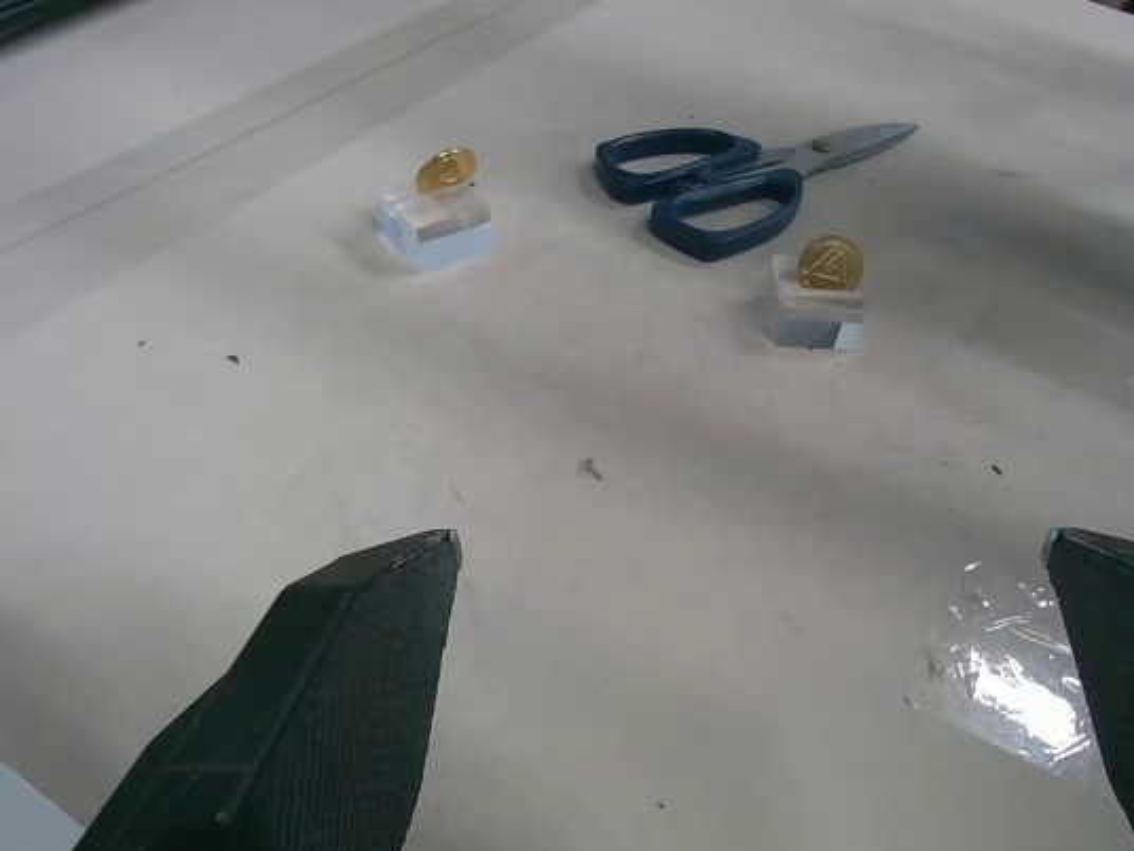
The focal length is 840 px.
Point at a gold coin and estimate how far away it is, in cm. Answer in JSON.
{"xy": [834, 259], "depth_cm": 29.2}
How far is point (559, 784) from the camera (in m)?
0.184
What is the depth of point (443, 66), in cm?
38.9
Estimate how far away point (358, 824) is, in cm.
7.1
